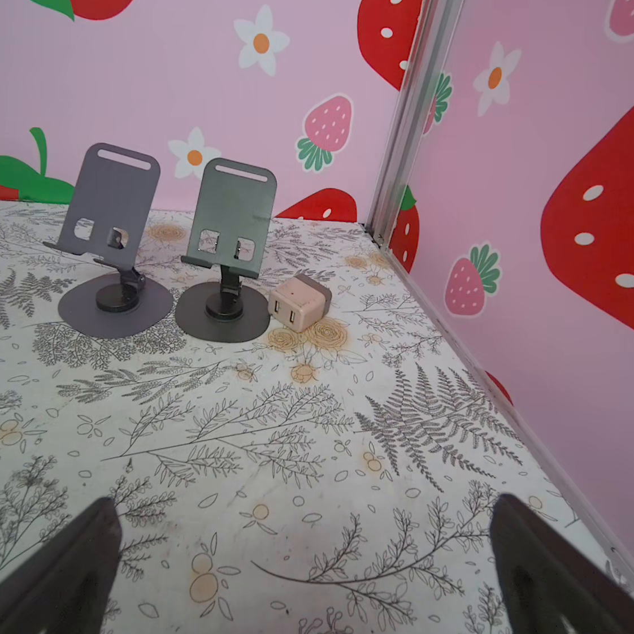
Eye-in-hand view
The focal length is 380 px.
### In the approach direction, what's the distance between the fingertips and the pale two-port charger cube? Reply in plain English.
About 22.9 centimetres.

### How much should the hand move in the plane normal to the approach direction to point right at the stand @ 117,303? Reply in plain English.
The gripper should go 15.1 centimetres to the left and 5.5 centimetres down.

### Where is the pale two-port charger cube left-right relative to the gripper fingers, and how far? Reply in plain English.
It comes to 0.2 centimetres to the left.

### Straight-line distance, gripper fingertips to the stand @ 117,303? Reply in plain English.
About 27.3 centimetres straight-line.

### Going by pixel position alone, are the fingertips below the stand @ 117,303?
Yes.

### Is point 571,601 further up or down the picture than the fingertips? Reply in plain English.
In the picture, point 571,601 appears further down.

